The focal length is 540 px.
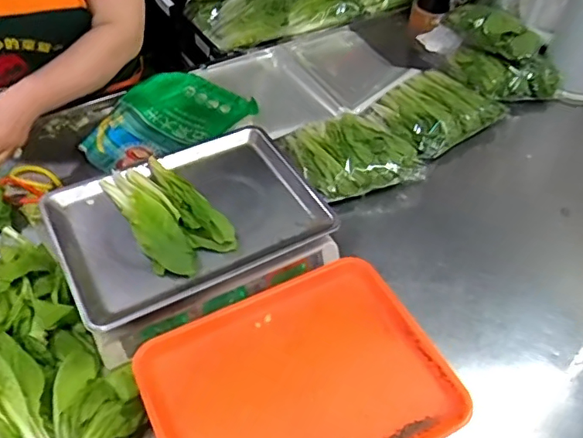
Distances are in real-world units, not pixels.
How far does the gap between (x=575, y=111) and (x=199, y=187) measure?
76.6 cm

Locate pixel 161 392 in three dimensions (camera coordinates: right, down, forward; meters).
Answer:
(-0.133, 0.179, 0.560)

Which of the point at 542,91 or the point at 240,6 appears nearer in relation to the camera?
the point at 542,91

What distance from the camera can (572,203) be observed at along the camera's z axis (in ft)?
2.93

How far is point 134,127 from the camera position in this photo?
0.98 meters

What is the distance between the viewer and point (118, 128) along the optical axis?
0.97 metres

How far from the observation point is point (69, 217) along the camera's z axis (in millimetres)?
733

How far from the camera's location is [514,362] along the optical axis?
2.326 feet

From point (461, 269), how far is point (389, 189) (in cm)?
17.9

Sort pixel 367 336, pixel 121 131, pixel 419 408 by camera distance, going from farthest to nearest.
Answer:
pixel 121 131 > pixel 367 336 > pixel 419 408

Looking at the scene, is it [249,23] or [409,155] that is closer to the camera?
[409,155]

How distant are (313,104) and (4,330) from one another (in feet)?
2.11

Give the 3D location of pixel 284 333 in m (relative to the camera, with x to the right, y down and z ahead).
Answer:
(-0.008, 0.130, 0.620)

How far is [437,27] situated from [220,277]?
2.294 ft

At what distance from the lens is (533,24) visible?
3.546 feet

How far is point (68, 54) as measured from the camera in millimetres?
894

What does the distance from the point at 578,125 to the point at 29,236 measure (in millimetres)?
1018

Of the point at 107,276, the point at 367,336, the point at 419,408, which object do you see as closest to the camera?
the point at 419,408

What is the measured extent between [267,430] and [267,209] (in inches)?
12.18

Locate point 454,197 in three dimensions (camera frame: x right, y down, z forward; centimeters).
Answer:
(29.5, -3.9, 98.5)

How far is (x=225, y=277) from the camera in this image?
68.8 centimetres

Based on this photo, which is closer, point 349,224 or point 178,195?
point 178,195

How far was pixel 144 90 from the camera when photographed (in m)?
1.02
